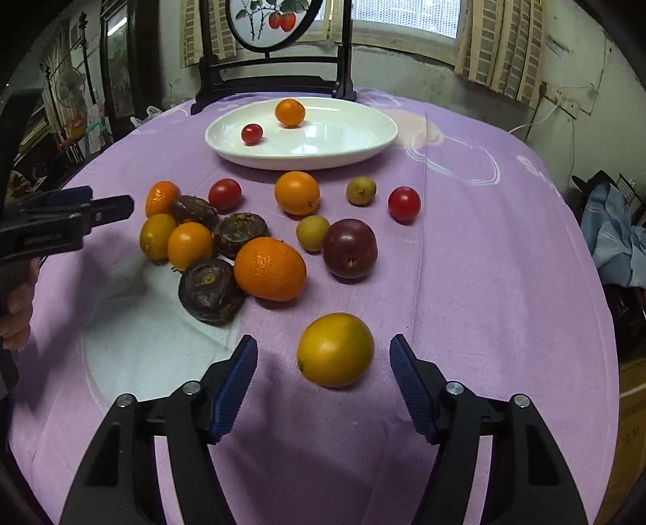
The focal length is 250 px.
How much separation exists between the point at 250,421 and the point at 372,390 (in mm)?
71

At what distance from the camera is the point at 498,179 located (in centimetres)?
26.1

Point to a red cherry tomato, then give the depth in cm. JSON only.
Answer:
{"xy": [252, 133], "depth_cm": 27.2}

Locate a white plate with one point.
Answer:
(343, 149)

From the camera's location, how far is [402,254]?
0.620 feet

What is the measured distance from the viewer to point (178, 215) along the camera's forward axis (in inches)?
6.89

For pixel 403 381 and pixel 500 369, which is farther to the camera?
pixel 500 369

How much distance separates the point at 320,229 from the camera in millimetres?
177

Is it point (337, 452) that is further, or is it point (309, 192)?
point (309, 192)

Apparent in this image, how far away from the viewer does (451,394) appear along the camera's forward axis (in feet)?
0.226

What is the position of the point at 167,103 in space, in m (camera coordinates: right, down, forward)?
(-0.998, -1.095, 1.063)

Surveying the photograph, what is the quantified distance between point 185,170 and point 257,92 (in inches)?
14.55

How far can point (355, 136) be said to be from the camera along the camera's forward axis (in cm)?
30.3

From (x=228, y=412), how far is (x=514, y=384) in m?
0.171

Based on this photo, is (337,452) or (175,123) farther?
(175,123)

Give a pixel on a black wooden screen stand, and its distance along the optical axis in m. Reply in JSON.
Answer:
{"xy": [274, 81], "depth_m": 0.410}

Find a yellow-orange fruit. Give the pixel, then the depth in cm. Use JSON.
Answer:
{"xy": [334, 349], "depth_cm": 11.1}

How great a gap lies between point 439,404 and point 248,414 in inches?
3.96

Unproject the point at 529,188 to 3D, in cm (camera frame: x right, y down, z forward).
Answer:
(30.7, -13.0, 25.9)

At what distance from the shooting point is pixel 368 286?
0.171 meters

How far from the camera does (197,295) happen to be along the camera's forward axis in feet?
0.459
